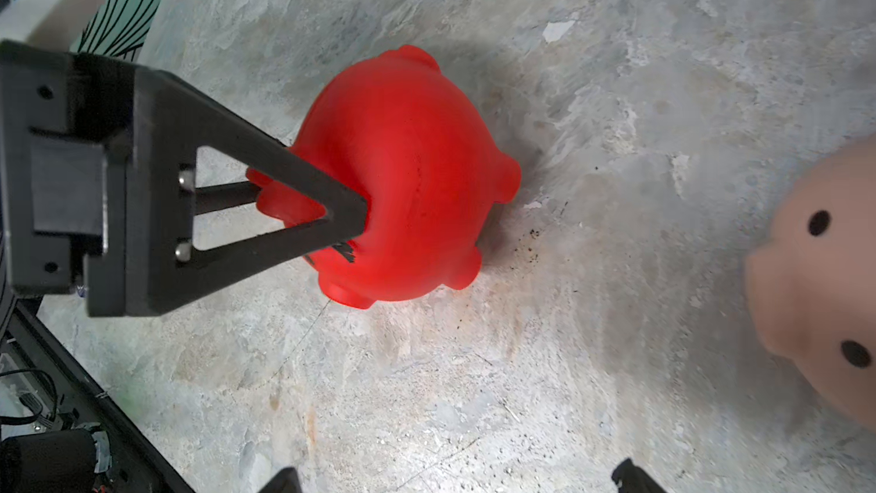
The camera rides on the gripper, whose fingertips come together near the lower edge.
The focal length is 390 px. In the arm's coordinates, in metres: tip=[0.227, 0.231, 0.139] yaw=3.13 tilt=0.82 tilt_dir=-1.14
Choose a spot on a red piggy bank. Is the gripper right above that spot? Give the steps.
Red piggy bank: pixel (395, 132)
Going straight down, the gripper lands at: (555, 427)
Offset right in the image ≈ -0.042 m
Offset up in the image ≈ 0.121 m
Image right, in the arm's axes = (cos(yaw), sin(yaw)) = (cos(3.13), sin(3.13)) = (-1.000, 0.012)
Image up, in the arm's axes = (-sin(yaw), cos(yaw)) = (-0.012, -1.000)
Move = offset right * image right + offset up * image up = -0.042 * (-1.000, 0.012) + 0.121 * (-0.012, -1.000) = (0.041, -0.122) m
Target = tip + move = (0.227, 0.231) + (0.041, -0.122) = (0.268, 0.109) m
Length of the move = sqrt(0.041^2 + (-0.122)^2) = 0.129 m
Lined up (within 0.02 m)? 0.129 >= 0.02, so no
